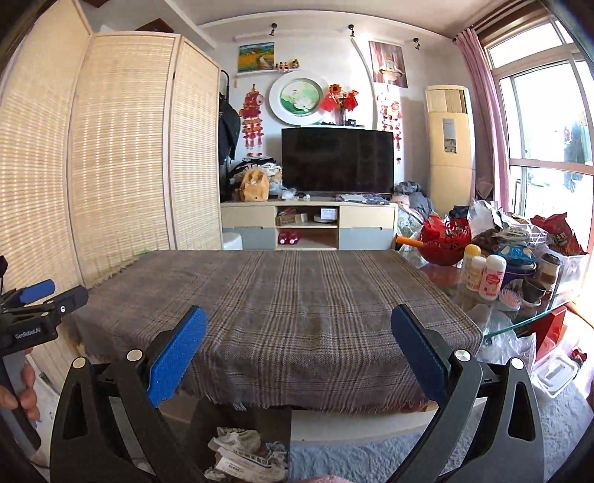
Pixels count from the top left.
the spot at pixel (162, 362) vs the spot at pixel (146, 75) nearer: The spot at pixel (162, 362).
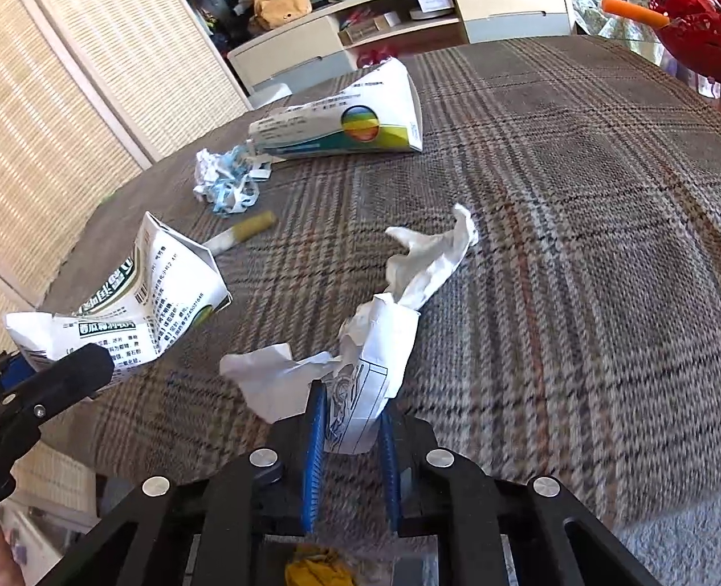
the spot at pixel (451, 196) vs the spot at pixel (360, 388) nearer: The spot at pixel (360, 388).
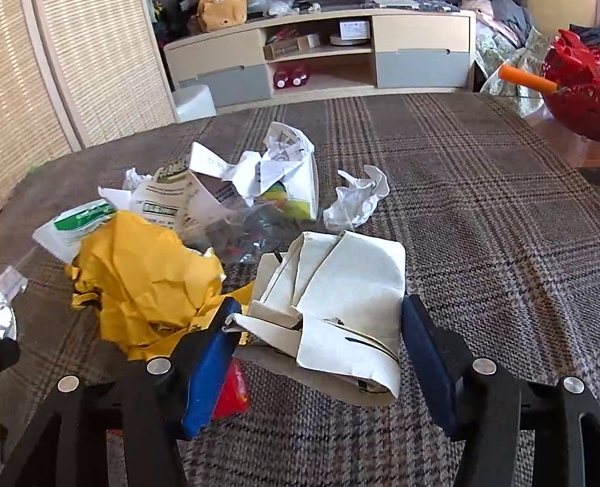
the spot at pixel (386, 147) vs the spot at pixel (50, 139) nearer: The spot at pixel (386, 147).
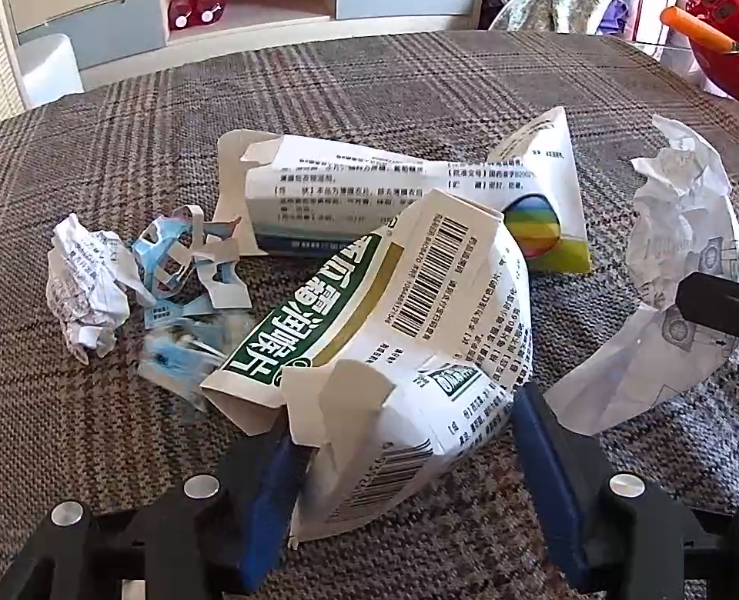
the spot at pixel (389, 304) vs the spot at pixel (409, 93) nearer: The spot at pixel (389, 304).
